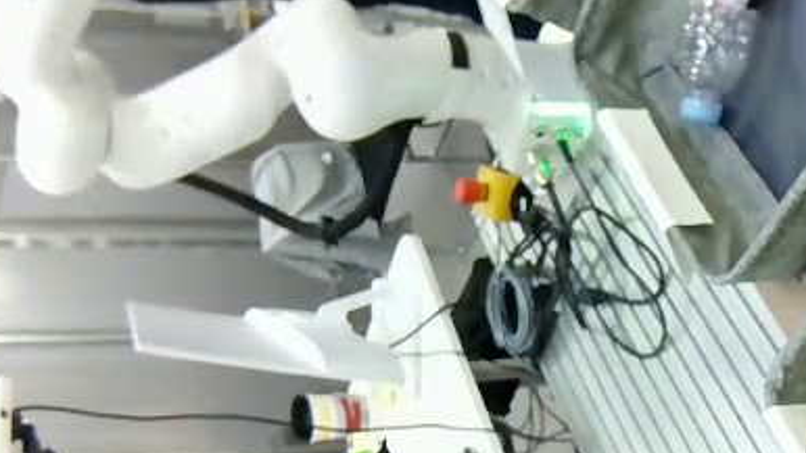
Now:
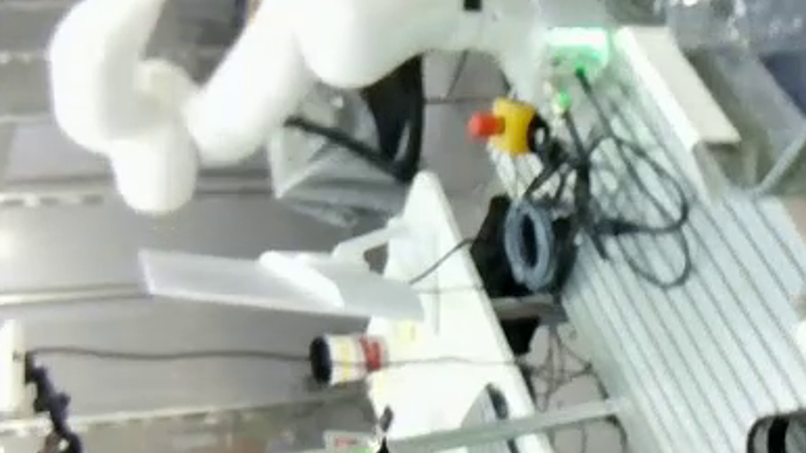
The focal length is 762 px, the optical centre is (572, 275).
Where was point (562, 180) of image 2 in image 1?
[544, 248]
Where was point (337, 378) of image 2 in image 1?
[317, 438]
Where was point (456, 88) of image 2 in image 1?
[442, 149]
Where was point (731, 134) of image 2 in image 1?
[705, 218]
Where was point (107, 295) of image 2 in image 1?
[91, 340]
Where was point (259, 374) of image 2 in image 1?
[241, 432]
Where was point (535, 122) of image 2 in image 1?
[519, 189]
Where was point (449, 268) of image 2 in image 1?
[431, 332]
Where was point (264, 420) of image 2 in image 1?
out of view
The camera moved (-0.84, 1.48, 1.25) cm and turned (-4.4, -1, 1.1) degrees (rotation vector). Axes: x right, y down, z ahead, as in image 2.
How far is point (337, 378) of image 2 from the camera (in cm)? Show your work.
Same point in image 1: (317, 438)
Lens distortion: too large to triangulate
Depth: about 131.6 cm
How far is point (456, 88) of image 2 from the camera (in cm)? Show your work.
Same point in image 1: (442, 149)
Lens distortion: small
Corrected for the turn = (442, 149) rotated by (4.4, 1, -1.1) degrees = (451, 91)
Parallax in x = 451 - 456 = -5 px, too small to triangulate
Depth: about 262.7 cm
